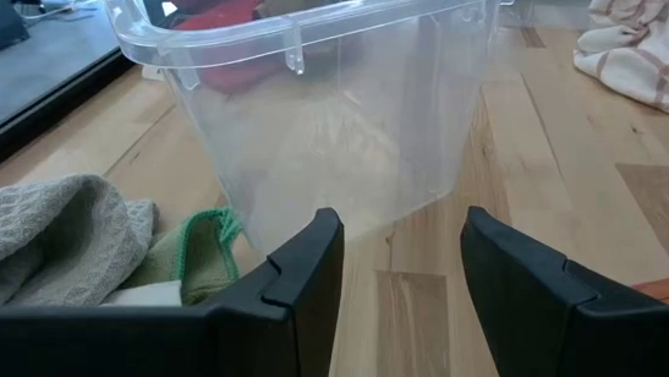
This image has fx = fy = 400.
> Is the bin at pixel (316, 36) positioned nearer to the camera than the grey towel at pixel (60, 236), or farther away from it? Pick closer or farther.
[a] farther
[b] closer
b
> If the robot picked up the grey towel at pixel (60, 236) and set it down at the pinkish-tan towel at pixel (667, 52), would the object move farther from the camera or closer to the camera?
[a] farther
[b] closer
a
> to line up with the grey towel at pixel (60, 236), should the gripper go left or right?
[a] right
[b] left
b
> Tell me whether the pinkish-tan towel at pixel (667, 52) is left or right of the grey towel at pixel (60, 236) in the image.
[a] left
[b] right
b
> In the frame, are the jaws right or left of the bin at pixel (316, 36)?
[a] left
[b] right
b
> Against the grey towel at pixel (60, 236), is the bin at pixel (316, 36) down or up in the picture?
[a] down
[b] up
b
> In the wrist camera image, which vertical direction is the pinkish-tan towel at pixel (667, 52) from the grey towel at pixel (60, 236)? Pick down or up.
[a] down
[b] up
b
